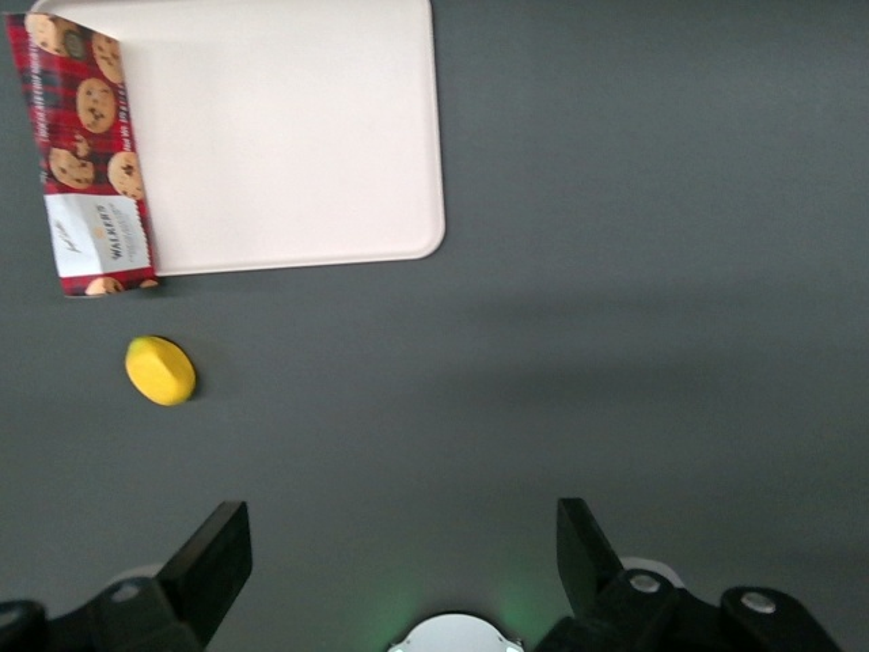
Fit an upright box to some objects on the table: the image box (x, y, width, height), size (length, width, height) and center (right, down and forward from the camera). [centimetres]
yellow lemon: [125, 336, 71, 70], [8.2, 5.5, 3.1], [-30.1, 4.6, 58.6] cm

